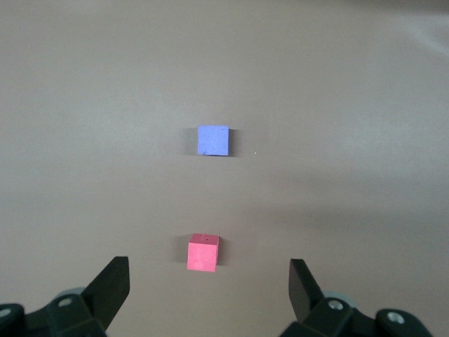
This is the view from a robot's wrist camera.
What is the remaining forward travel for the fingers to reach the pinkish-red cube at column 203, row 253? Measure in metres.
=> 0.391 metres
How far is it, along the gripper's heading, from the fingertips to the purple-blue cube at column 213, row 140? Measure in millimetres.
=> 390 millimetres
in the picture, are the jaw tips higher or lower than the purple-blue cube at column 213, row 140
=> lower
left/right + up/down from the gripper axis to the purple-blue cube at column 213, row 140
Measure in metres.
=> 0.017 metres to the left; 0.090 metres up
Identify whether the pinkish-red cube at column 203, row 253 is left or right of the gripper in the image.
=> left
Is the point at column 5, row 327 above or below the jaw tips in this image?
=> below
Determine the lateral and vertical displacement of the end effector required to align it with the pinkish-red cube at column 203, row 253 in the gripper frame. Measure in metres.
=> 0.040 metres to the left; 0.142 metres down
